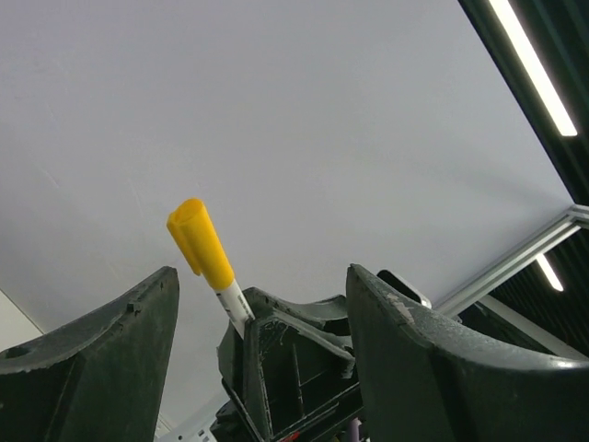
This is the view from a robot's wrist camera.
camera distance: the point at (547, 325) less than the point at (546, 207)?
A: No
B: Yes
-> A: No
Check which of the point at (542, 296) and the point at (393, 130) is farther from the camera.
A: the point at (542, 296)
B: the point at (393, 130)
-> A: the point at (542, 296)
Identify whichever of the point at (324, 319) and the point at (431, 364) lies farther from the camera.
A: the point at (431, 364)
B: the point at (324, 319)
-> B: the point at (324, 319)
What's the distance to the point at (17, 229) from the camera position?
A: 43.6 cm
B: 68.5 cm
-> B: 68.5 cm
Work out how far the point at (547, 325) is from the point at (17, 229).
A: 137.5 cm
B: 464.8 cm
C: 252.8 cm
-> B: 464.8 cm
